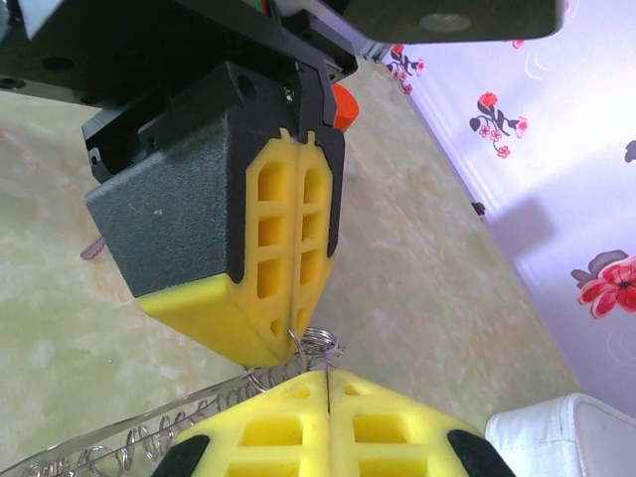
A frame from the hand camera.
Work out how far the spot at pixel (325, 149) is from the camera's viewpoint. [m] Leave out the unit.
0.11

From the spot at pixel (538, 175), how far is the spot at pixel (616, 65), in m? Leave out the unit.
0.17

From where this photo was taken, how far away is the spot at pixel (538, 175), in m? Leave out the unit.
0.59

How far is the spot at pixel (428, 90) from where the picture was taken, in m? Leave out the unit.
0.74

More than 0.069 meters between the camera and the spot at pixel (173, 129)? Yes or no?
Yes

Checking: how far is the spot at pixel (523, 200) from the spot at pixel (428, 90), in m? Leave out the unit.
0.28

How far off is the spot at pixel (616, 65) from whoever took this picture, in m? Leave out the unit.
0.50

